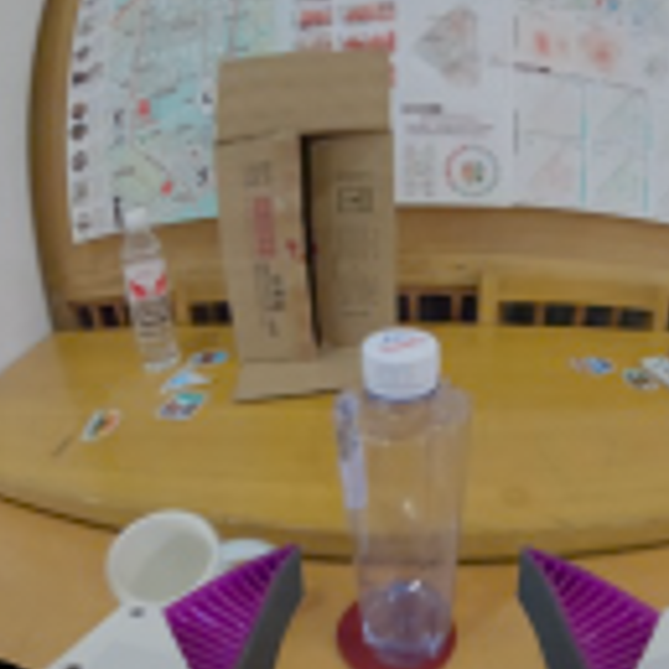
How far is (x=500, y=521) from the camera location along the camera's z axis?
1.048 feet

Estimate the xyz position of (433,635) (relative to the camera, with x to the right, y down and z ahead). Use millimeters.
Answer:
(58, 195, 244)

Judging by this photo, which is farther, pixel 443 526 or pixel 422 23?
pixel 422 23

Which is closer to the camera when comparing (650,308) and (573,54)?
(573,54)

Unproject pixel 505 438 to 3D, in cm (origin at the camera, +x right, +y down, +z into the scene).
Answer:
(17.0, 10.3, 42.2)

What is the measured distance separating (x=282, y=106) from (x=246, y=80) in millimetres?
59

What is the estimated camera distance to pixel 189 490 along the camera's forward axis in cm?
38.7

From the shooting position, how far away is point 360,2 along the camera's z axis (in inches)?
23.29

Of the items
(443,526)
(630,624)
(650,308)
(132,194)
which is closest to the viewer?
(630,624)

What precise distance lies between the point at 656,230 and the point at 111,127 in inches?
40.46

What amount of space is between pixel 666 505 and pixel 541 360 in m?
0.30

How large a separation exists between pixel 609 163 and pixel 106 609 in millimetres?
890

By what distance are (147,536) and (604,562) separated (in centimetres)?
37.0

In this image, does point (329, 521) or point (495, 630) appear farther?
point (329, 521)

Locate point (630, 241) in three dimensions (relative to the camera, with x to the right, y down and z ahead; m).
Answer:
(0.502, -0.178, 0.658)

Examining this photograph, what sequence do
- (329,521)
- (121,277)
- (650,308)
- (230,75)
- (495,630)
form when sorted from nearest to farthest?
1. (495,630)
2. (329,521)
3. (230,75)
4. (650,308)
5. (121,277)

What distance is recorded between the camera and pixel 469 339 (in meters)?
0.66

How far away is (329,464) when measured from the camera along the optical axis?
411 millimetres

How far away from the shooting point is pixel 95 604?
308mm

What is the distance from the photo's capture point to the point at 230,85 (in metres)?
0.48

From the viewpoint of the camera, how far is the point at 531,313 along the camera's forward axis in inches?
29.13

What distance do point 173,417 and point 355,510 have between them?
14.16 inches

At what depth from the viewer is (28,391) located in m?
0.61
